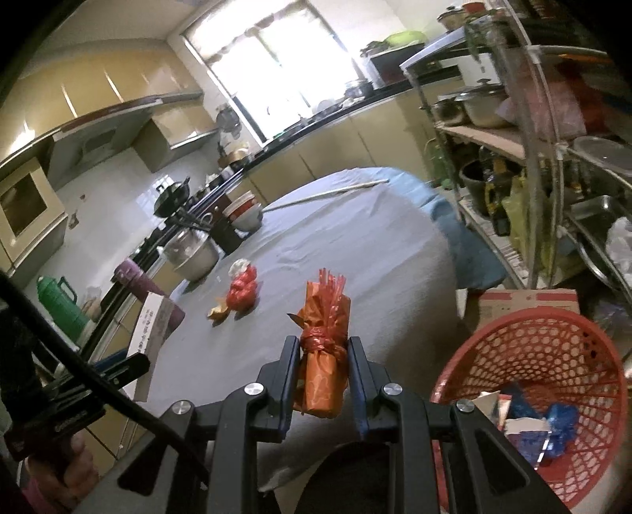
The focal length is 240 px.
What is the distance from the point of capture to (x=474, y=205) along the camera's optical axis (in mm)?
830

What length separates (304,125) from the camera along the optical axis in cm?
164.0

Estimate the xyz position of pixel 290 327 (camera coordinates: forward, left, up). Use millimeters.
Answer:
(317, 39, -65)

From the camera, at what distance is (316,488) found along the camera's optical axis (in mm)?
204

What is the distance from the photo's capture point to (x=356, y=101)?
1294 mm

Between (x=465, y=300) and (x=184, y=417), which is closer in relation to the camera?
(x=184, y=417)

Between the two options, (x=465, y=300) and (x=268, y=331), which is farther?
(x=465, y=300)

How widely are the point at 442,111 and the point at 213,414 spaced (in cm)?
100.5

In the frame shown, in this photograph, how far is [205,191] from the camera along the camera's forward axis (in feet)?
5.37

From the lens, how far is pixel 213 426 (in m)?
0.06

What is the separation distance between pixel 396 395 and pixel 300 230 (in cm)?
49.6

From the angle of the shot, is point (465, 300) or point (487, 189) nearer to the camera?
point (465, 300)

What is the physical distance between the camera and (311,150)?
4.870ft

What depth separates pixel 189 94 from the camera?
4.672 feet

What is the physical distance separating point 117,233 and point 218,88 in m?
1.59

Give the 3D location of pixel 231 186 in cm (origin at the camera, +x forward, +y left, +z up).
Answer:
(145.1, 58.1, 60.7)

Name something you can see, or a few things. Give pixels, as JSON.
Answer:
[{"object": "red plastic basket", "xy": [553, 344]}]

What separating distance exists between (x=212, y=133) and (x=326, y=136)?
117.0 centimetres
